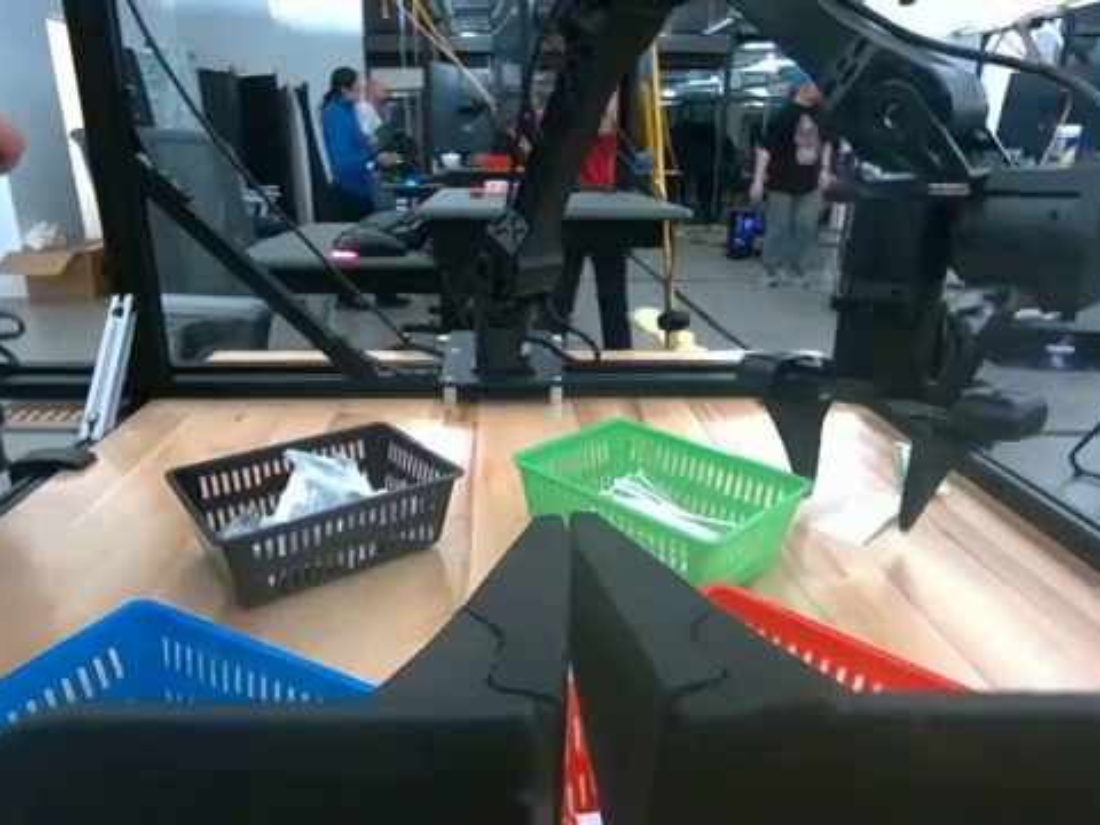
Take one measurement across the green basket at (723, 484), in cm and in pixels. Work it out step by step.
True span ≈ 17.0 cm
Edges: (517, 453), (782, 542)
Span in the image = √((782 - 517)² + (542 - 453)²) = 280 px
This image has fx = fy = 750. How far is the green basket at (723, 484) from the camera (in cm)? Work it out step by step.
Depth = focal length · true span / span in the image = 750 · 17.0 / 280 = 45.5 cm
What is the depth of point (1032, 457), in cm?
269.4
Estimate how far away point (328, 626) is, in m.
0.40
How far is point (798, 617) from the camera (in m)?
0.32
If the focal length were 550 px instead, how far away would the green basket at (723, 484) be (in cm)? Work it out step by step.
Depth = focal length · true span / span in the image = 550 · 17.0 / 280 = 33.4 cm
